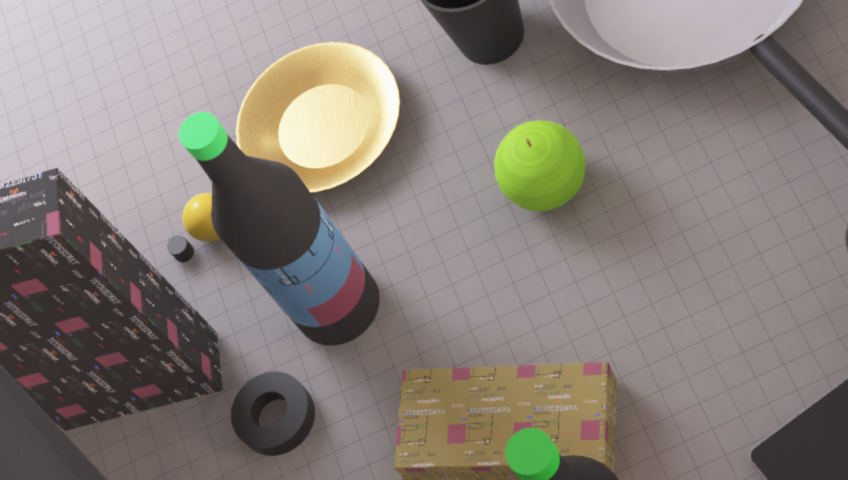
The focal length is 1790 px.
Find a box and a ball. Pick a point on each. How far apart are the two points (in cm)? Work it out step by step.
Box: pixel (493, 407), depth ≈ 139.4 cm
Ball: pixel (200, 218), depth ≈ 155.0 cm
Offset across the image ≈ 28.9 cm
Depth offset = 155.0 − 139.4 = 15.6 cm
Total distance = √(offset across the image² + depth offset²) = √(28.9² + 15.6²) = 32.8 cm
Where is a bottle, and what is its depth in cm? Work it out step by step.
Position in the image: (283, 237)
Opposite edges: (238, 257), (311, 194)
Size in the image = √((311 − 238)² + (257 − 194)²) = 96 px
Physical size ≈ 7.4 cm
Distance from the camera = focal length × physical size ÷ size in the image = 1790 × 7.4 ÷ 96 = 138.0 cm
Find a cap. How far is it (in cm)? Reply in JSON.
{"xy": [180, 248], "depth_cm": 157.0}
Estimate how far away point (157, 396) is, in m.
1.51
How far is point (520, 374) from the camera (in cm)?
140.0
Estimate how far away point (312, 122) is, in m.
1.61
